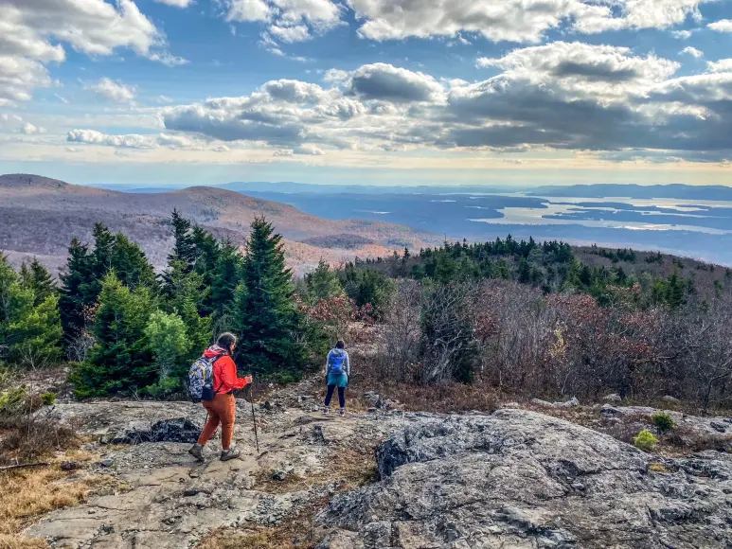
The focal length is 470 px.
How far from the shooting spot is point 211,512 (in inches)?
275

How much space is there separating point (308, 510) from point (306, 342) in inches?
614

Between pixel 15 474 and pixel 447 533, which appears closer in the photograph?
pixel 447 533

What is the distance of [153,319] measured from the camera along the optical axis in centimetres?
1703

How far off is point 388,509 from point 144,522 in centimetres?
357

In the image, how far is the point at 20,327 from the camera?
76.7 ft

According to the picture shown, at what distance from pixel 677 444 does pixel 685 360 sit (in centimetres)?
1381

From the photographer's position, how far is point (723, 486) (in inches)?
246

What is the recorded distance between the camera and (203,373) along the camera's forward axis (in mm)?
8414

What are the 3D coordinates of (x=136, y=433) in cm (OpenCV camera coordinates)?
(-499, 348, 1016)

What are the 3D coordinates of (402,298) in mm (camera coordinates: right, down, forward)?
(1879, 1228, 23703)

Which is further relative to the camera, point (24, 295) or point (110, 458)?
point (24, 295)

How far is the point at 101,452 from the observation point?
9.41 meters

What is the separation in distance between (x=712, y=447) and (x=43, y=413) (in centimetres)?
1604

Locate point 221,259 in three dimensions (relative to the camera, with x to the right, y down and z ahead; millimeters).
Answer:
(-8526, -864, 27422)

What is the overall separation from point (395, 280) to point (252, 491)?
134 ft

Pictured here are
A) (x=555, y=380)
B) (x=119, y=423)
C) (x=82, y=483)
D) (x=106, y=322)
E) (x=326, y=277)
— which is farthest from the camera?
(x=326, y=277)

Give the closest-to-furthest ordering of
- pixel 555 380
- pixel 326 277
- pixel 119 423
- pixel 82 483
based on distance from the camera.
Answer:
pixel 82 483 < pixel 119 423 < pixel 555 380 < pixel 326 277

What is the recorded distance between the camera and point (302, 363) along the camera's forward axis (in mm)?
21922

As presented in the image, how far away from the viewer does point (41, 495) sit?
7242mm

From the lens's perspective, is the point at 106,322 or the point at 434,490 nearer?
the point at 434,490

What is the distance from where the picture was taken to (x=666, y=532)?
5094mm

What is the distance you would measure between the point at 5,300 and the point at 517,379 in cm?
2635
